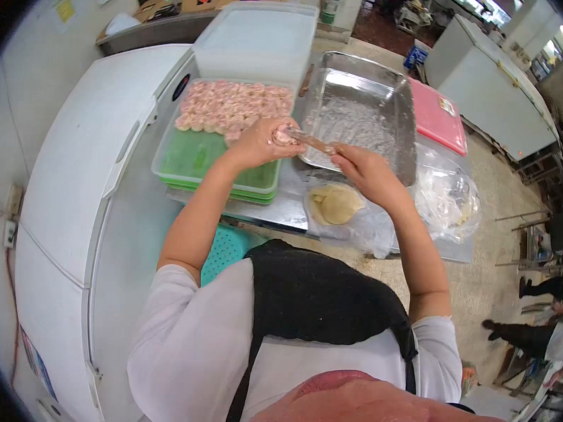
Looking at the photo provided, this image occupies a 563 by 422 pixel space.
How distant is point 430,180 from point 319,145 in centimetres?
37.4

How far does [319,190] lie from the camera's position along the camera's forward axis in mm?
554

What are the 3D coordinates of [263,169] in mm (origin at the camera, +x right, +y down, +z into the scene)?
(-41, -94, 484)

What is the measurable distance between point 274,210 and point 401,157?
1.333 feet

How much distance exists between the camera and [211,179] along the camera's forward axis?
0.322 meters

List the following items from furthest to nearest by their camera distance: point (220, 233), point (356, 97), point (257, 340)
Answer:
point (220, 233) > point (356, 97) > point (257, 340)

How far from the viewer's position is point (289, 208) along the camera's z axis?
0.553 metres

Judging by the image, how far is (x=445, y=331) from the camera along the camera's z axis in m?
0.201

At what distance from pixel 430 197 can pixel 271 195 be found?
0.413m

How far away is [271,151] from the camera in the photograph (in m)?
0.318

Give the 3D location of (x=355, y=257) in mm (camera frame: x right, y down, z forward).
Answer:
(487, 309, 1346)

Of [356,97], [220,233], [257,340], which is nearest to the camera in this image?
[257,340]

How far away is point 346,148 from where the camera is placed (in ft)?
1.047

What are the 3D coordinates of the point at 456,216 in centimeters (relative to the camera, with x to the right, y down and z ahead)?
(50.9, 1.6, 48.1)

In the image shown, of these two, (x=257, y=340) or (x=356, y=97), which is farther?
(x=356, y=97)

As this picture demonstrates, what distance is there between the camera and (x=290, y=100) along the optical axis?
477 millimetres

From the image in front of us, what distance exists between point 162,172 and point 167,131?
0.104 meters

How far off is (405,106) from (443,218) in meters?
0.391

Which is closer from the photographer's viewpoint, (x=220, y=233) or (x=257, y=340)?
(x=257, y=340)

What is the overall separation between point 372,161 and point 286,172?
0.306m

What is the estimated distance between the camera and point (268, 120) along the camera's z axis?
303 mm

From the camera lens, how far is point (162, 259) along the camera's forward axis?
31.4 centimetres

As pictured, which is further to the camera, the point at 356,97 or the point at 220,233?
the point at 220,233
